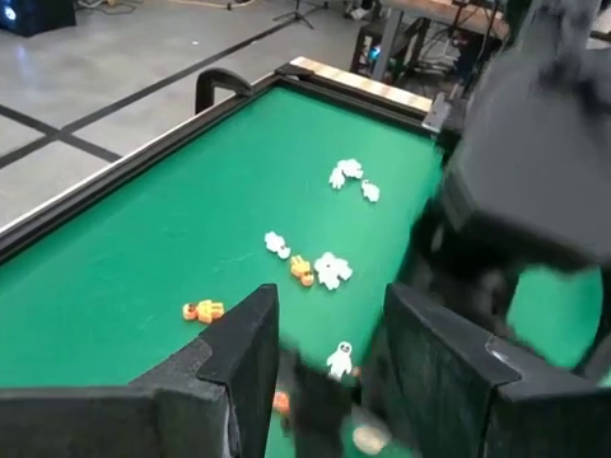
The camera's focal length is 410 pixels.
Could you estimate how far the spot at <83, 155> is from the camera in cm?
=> It's about 171 centimetres away.
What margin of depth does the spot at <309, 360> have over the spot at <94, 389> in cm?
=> Depth difference is 33 centimetres.
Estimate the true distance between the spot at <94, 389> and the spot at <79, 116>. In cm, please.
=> Best guess: 225 centimetres.
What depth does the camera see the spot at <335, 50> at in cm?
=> That's 333 centimetres.
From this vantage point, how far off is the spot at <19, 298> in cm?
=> It's about 35 centimetres away.
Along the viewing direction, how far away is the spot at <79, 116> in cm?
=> I'd estimate 194 centimetres.
